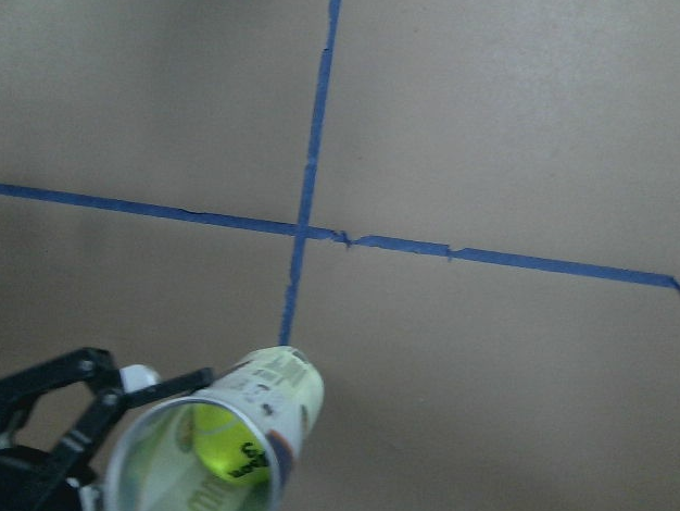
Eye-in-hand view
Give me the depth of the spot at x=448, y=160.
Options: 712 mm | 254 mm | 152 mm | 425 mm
425 mm
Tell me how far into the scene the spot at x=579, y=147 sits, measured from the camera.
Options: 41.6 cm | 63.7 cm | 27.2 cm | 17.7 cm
41.6 cm
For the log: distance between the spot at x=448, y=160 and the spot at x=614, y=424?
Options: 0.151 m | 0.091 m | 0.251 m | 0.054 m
0.251 m
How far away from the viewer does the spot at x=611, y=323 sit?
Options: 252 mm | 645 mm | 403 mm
403 mm
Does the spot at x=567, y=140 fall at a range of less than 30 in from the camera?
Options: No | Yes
Yes
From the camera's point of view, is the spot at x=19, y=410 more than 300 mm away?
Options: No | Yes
No
